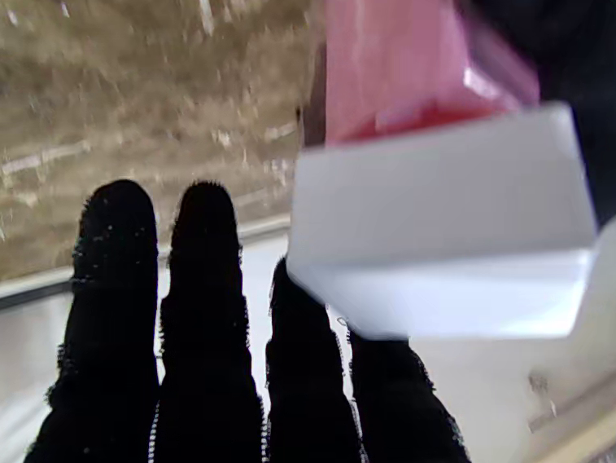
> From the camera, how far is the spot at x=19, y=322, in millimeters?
538 mm
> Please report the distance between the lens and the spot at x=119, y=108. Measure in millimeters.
295 mm
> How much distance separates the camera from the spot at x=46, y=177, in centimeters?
33.4 cm
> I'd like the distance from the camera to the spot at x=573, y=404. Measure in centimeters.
66.9 cm
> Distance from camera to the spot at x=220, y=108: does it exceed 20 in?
No
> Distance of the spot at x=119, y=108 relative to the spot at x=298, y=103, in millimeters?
137 mm
